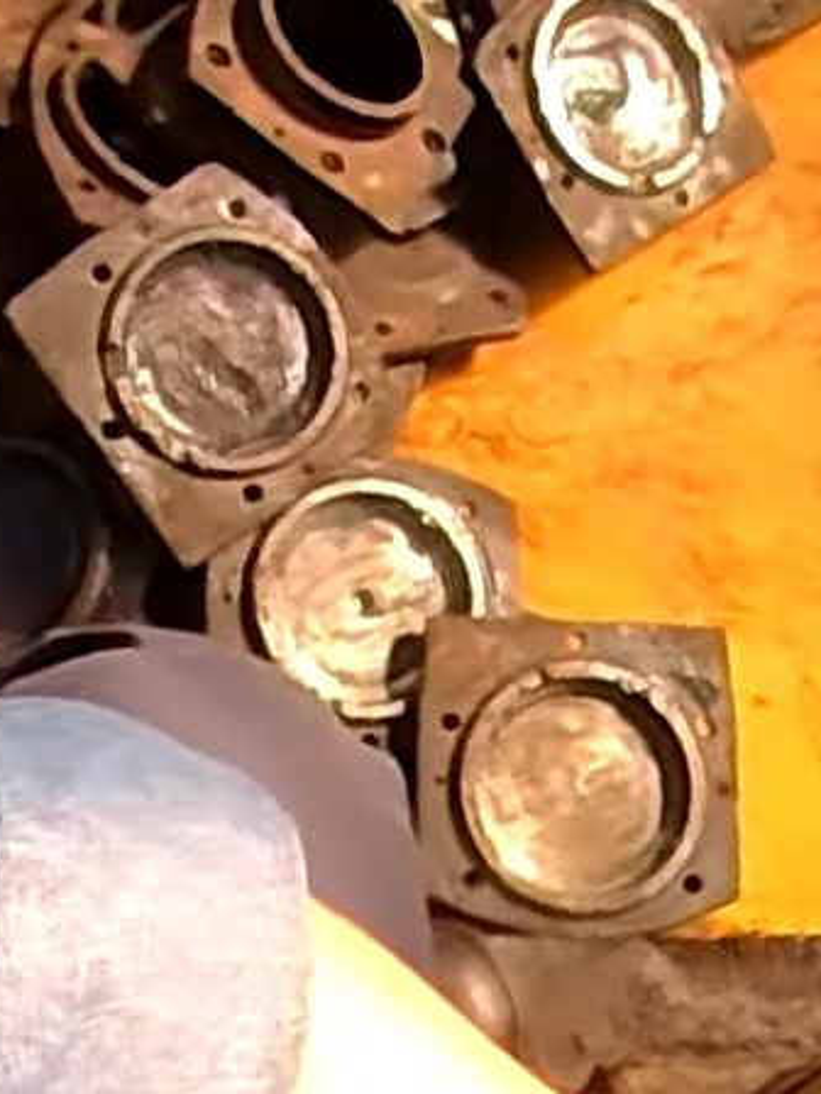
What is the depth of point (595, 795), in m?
0.812
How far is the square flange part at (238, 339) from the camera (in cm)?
85.4
